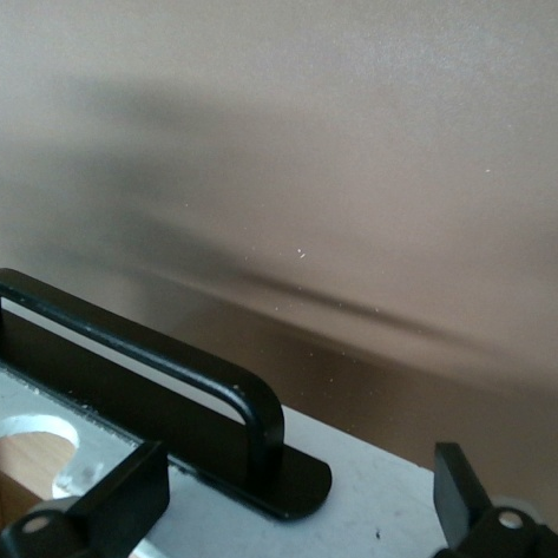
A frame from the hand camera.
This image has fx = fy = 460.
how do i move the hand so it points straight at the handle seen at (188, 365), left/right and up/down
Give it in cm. In the wrist camera view, aligning the jaws with the handle seen at (188, 365) takes a move of 3.9 cm to the left and 3.3 cm up.
